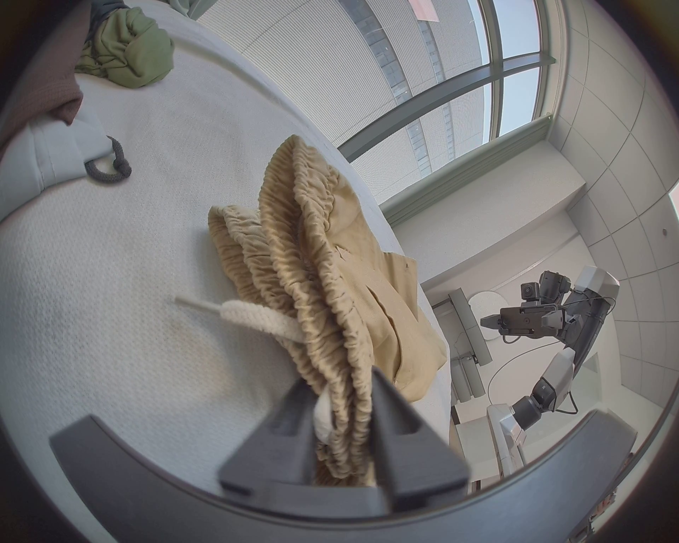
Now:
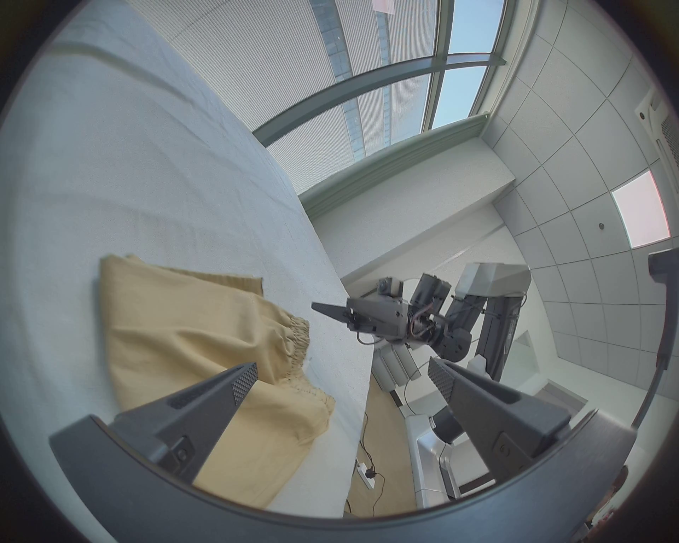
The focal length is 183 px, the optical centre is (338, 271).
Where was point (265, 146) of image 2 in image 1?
[347, 164]
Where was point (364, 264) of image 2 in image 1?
[438, 275]
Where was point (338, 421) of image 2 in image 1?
[442, 398]
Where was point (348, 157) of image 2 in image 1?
[421, 170]
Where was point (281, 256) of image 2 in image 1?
hidden
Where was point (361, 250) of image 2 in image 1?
[435, 261]
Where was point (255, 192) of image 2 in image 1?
[363, 206]
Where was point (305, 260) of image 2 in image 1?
hidden
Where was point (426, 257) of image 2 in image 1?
[500, 270]
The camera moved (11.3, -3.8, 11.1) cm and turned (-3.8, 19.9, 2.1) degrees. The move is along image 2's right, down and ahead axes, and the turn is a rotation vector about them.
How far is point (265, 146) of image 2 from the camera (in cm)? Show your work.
In image 1: (347, 164)
Lens distortion: too large to triangulate
Estimated depth ~ 107.8 cm
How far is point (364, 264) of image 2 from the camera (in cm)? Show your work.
In image 1: (438, 275)
Lens distortion: too large to triangulate
Estimated depth ~ 200.8 cm
